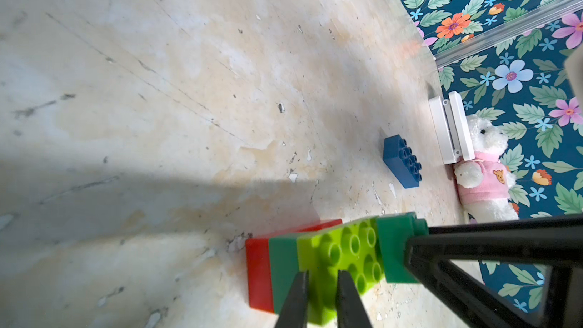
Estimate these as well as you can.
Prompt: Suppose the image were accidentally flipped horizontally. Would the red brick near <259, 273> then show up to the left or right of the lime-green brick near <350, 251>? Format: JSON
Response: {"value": "right"}

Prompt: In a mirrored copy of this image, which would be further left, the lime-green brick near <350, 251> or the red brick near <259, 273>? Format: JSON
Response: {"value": "the lime-green brick"}

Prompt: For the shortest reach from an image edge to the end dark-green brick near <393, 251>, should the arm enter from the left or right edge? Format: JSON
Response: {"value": "right"}

